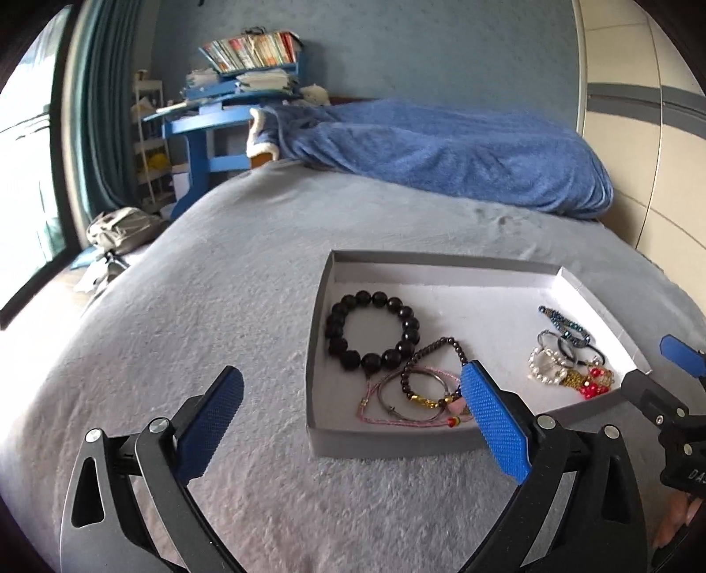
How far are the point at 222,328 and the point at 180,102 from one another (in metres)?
1.475

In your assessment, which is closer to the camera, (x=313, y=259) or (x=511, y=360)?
(x=511, y=360)

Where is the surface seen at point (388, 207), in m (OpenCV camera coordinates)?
(0.068, -0.162, 0.506)

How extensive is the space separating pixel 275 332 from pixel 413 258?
152 mm

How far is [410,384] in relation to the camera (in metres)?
0.176

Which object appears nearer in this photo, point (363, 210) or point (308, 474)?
point (308, 474)

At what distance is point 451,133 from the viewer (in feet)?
2.823

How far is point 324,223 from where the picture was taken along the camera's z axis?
16.88 inches

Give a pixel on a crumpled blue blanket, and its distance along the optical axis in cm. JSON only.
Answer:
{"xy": [441, 150], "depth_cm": 77.0}

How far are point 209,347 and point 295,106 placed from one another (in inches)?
44.65

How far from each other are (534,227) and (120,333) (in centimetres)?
75.9

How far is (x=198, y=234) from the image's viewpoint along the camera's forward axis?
353 millimetres

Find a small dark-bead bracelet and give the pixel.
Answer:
(435, 353)

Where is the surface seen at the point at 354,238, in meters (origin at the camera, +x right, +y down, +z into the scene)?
(0.002, -0.076, 0.386)

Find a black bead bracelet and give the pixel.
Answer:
(373,331)

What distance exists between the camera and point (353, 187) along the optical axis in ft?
2.189

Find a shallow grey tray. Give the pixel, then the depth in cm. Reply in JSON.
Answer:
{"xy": [441, 258], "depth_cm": 27.2}

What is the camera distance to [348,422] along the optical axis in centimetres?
14.9

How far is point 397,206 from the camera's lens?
1.682ft

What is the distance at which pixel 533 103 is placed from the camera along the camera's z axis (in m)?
1.176
